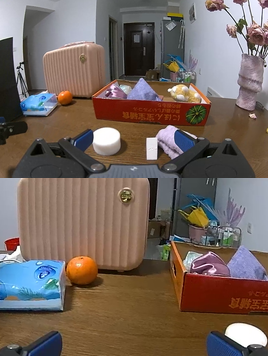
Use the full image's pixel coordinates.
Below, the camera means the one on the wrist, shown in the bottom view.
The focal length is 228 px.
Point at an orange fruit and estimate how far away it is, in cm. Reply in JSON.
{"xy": [81, 270], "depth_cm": 43.0}
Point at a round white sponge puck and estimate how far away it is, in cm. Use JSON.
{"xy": [247, 331], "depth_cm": 27.4}
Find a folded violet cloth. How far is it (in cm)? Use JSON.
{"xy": [247, 263], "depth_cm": 39.3}
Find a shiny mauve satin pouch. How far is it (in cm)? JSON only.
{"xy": [209, 263], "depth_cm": 38.0}
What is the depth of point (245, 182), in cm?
180.7
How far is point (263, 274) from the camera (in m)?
0.392
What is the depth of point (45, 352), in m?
0.109
